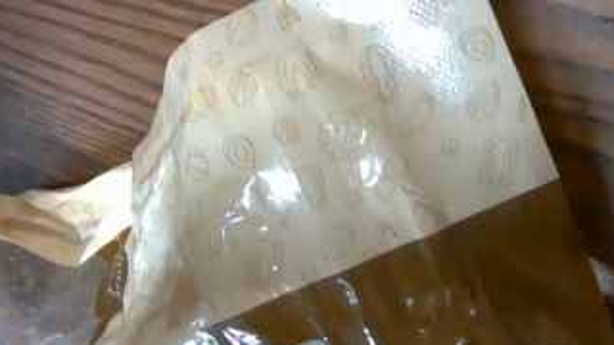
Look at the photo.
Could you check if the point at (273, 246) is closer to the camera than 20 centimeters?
yes
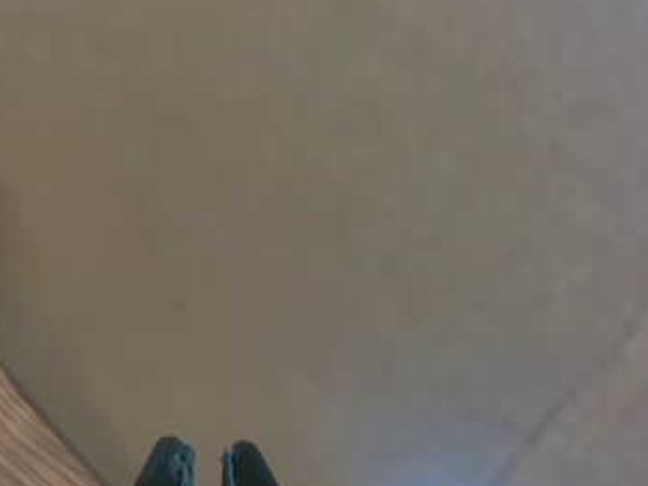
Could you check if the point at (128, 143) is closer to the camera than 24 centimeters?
no
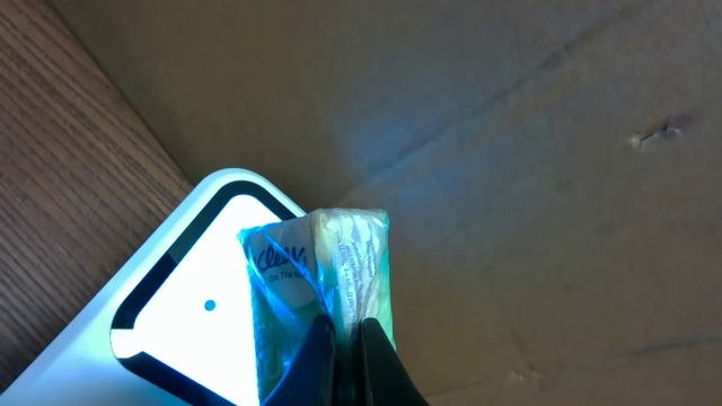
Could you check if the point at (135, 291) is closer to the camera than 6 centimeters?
no
